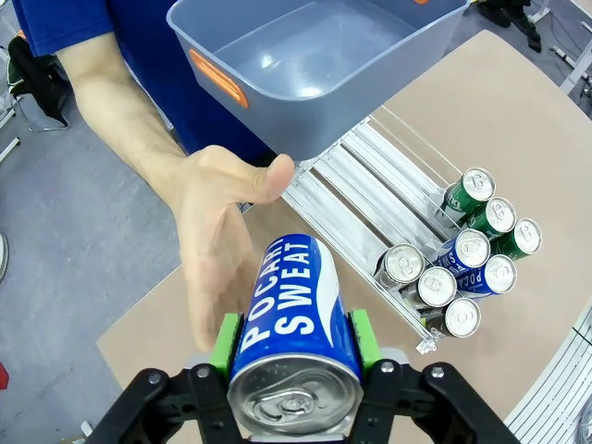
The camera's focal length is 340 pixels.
How far are the spot at (493, 246) and the blue can @ (294, 324) from each other?
44.6 centimeters.
Which one is deeper in the image, the spot at (474, 400) or the blue can @ (294, 324)?
The blue can @ (294, 324).
How far is the spot at (37, 251) to the spot at (449, 103)?
207.2 centimeters.
closer one? the spot at (52, 174) / the spot at (385, 264)
The spot at (385, 264).
Quick check: how far is the spot at (385, 264) from the spot at (474, 400)?
33.7 centimeters.
